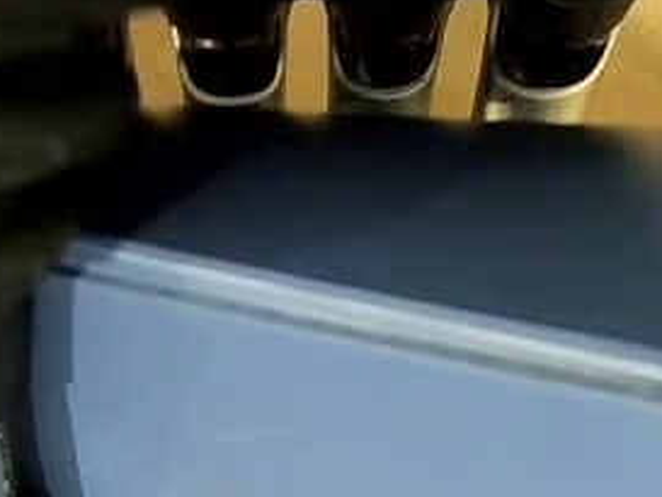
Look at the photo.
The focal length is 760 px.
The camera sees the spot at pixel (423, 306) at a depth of 65 mm.
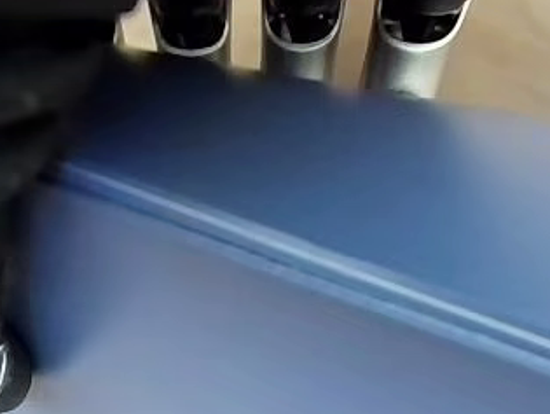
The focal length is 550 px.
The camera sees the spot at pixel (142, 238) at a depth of 72 mm.
